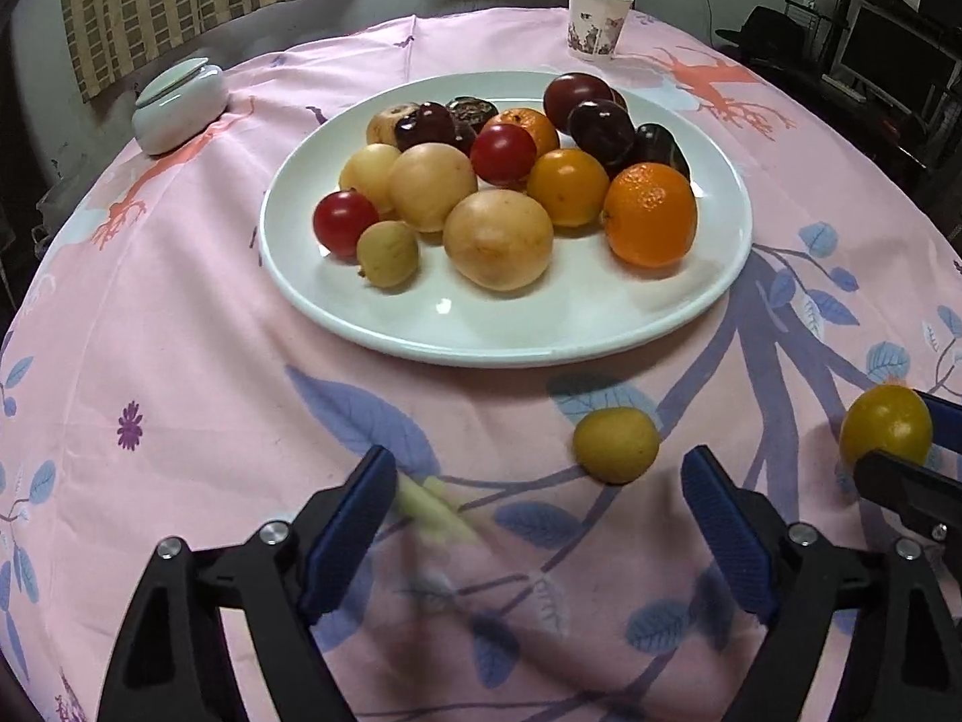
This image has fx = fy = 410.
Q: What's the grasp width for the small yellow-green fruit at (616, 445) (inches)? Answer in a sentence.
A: From the image, the width of the small yellow-green fruit at (616, 445) is estimated at 1.1 in.
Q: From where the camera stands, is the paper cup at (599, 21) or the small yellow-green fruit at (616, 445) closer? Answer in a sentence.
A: Of the paper cup at (599, 21) and the small yellow-green fruit at (616, 445), the lower depth value goes to the small yellow-green fruit.
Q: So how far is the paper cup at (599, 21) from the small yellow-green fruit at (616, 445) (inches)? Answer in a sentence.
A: A straight line from the paper cup at (599, 21) to the small yellow-green fruit at (616, 445) would be 16.9 in long.
